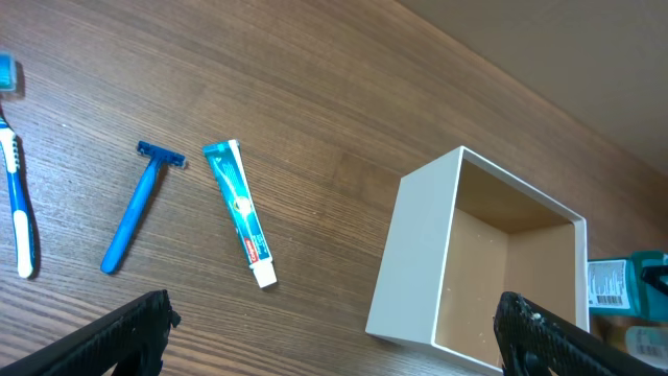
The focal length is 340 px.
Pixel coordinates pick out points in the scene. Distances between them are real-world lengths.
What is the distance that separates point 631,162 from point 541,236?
436mm

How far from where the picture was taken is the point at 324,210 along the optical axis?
36.2cm

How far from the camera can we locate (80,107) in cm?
29.4

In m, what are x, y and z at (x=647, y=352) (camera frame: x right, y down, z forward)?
(0.467, 0.244, 0.502)

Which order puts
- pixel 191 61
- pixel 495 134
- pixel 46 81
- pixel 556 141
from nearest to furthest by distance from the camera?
pixel 46 81 → pixel 191 61 → pixel 495 134 → pixel 556 141

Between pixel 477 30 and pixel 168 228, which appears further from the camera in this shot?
pixel 477 30

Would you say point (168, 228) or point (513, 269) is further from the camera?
point (513, 269)

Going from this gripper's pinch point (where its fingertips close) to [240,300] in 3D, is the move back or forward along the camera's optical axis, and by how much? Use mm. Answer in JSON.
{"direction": "forward", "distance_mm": 207}

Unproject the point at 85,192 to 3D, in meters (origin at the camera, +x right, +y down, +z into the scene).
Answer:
(-0.206, 0.003, 0.277)

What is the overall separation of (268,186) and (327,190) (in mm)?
64

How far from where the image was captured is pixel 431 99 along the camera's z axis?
48.0 centimetres

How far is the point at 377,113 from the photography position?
16.99 inches

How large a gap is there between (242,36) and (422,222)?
0.285 meters

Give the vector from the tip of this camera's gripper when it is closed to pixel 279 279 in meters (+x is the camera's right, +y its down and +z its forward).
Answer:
(-0.052, 0.052, 0.227)

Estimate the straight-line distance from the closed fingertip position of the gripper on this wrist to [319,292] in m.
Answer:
0.248

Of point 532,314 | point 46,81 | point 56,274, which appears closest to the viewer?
point 532,314

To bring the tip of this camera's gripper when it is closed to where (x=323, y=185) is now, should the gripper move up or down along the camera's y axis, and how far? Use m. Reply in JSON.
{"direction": "up", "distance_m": 0.037}

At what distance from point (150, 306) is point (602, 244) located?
675mm

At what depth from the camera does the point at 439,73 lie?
1.655 feet

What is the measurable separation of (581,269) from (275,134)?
35.6 cm

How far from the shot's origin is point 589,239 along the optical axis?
53.8 cm

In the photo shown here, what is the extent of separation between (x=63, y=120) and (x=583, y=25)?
63.3cm

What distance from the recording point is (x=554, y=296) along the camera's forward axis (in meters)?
0.368

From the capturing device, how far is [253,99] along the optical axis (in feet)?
1.197

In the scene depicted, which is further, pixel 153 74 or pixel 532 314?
pixel 153 74

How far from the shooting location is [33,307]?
24.4cm

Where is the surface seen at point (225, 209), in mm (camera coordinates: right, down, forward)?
(-103, 19, 319)
